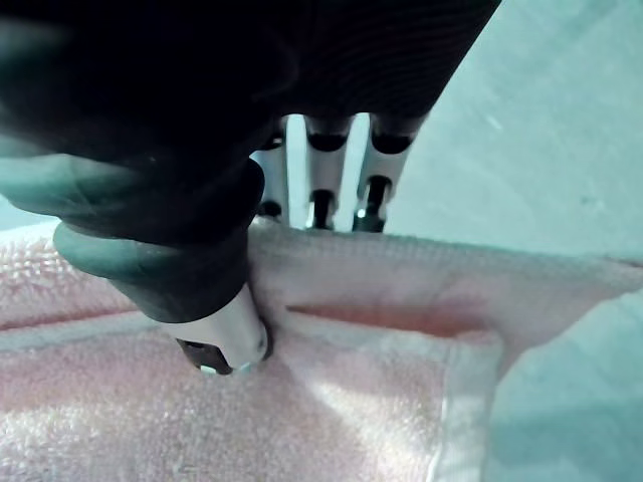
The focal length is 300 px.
Operator: I want the one farther from the camera, pixel (400,409) or pixel (435,86).
Robot: pixel (400,409)
Operator: Find the distance between pixel (182,435) and pixel (435,86). Measure in meters. Number only.
Robot: 0.136
Operator: Which of these is closer to the viewer: pixel (180,238) or pixel (365,434)?
Robot: pixel (180,238)
Operator: Looking at this photo, what's the depth of pixel (171,246) (meters)? Number only.
Robot: 0.064
Operator: what is distance of pixel (203,260) to the camera
Measure in meters. Number only.
Robot: 0.070
Operator: From where this photo was taken, how far away is pixel (182,435) (meters)? Number only.
Robot: 0.108
Operator: Roughly how far is pixel (171,246) from pixel (400,409) in the actual scene (meters)? Number only.
Robot: 0.100
